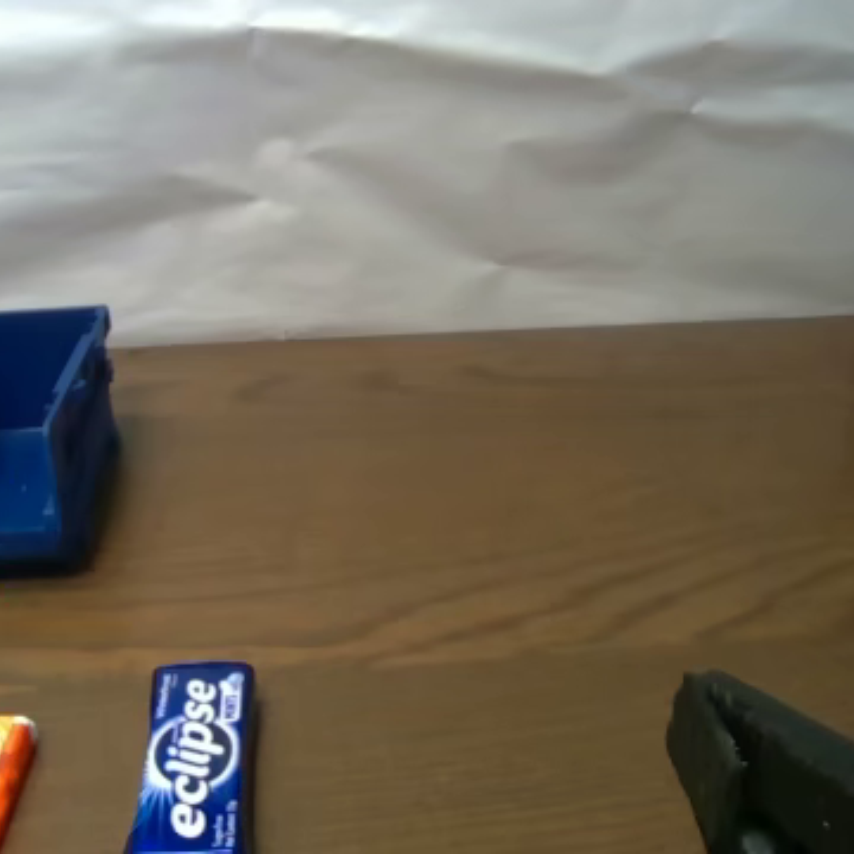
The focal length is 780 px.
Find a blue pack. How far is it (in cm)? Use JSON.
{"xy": [193, 755], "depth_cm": 26.3}
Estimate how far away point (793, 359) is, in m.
0.58
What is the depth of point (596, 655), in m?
0.33
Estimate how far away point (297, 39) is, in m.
0.51
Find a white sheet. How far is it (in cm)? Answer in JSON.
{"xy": [347, 167], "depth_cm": 56.1}
